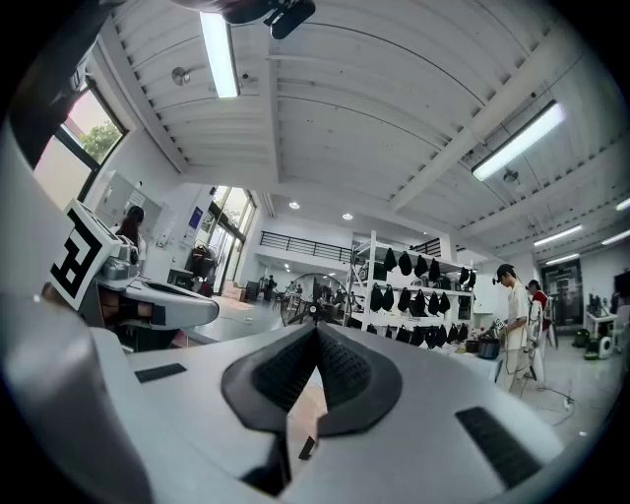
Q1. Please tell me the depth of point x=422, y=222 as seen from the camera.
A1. 2.47 metres.

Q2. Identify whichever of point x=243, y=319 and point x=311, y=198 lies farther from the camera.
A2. Point x=243, y=319.

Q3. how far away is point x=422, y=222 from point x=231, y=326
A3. 4.15 metres.

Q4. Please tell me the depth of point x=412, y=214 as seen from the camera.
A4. 2.47 metres.

